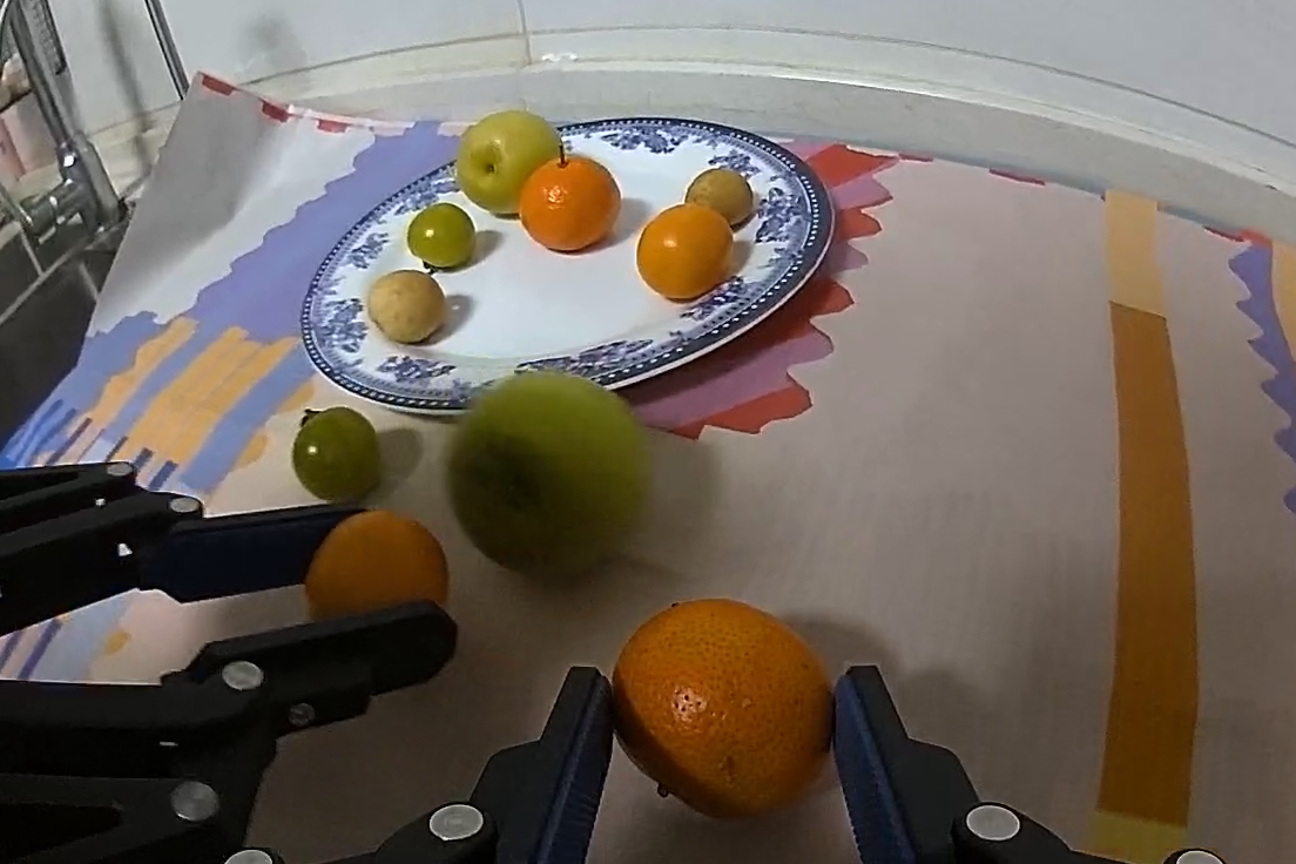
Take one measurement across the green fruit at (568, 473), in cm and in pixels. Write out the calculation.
Real span ~ 4.4 cm
Edge pixels: (447, 473), (650, 473)
Span in the image = 650 - 447 = 203 px
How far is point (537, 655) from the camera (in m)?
0.168
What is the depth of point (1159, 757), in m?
0.138
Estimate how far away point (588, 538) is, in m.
0.148
